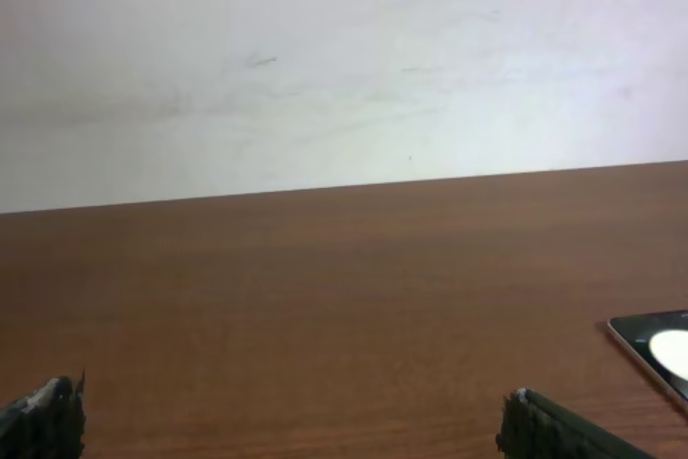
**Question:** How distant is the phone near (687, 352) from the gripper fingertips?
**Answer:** 344 millimeters

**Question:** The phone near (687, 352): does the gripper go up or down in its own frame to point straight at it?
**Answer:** down

